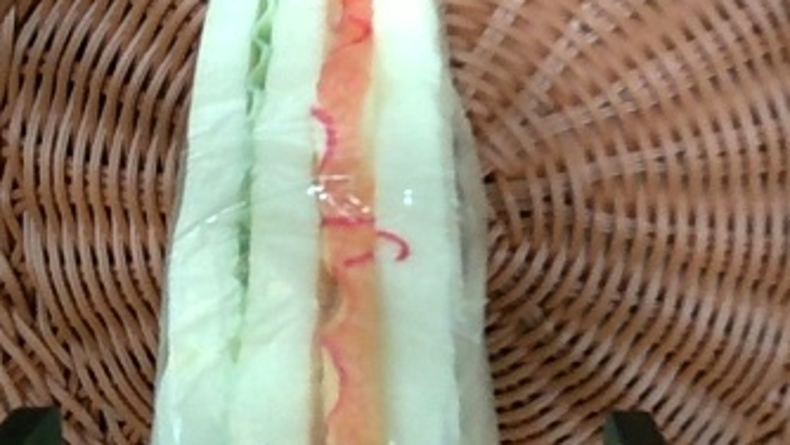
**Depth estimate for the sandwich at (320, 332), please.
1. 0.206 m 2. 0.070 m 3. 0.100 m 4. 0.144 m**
4

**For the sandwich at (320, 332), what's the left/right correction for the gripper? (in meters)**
left: 0.002 m

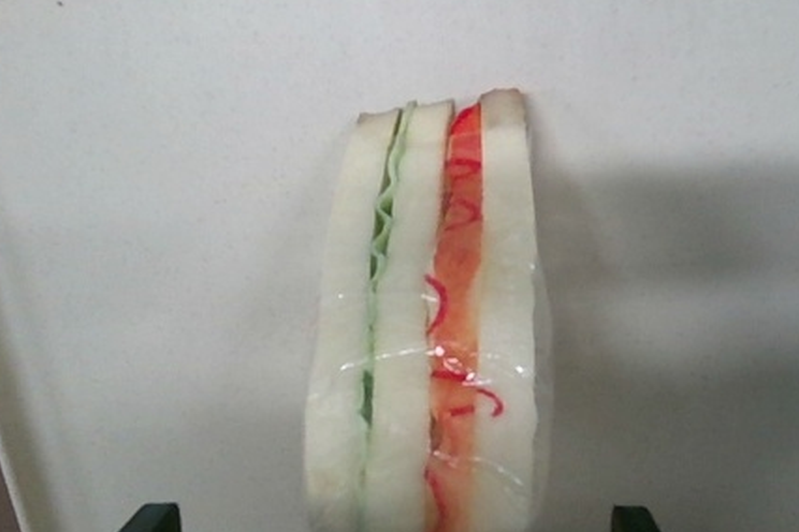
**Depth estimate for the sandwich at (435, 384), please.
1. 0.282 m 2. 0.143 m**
2

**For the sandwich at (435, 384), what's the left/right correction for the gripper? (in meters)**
right: 0.008 m

